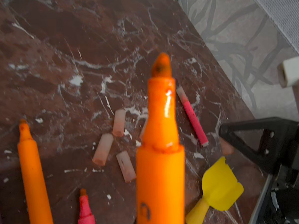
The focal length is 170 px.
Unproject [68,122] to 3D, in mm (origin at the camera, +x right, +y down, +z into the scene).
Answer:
(-100, 13, 221)

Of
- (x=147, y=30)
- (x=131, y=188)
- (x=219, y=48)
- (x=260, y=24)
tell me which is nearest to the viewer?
(x=131, y=188)

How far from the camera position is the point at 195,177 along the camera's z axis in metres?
0.291

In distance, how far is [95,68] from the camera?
0.953 feet

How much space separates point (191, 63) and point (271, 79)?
338 mm

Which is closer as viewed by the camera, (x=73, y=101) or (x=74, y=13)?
(x=73, y=101)

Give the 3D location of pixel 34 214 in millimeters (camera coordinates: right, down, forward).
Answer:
(-97, 82, 149)

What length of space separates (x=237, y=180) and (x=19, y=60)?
1.398 feet

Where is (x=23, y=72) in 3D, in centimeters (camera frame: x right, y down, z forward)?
(-15.2, -4.4, 22.3)

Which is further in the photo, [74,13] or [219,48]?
[219,48]

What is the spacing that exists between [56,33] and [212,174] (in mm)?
337

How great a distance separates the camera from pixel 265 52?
2.000 ft

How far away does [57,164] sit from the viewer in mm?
190

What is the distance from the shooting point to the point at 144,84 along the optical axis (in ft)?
1.116

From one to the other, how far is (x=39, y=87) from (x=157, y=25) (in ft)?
1.246

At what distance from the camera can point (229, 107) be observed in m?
0.519

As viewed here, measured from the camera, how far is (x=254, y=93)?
0.654 metres

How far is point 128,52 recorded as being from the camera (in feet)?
1.196

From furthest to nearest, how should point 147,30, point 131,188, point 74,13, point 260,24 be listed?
point 260,24, point 147,30, point 74,13, point 131,188

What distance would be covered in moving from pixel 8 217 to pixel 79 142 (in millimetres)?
88

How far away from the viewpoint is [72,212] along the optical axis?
6.86 inches

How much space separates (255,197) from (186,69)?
1.109 ft

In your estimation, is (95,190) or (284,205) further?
(284,205)
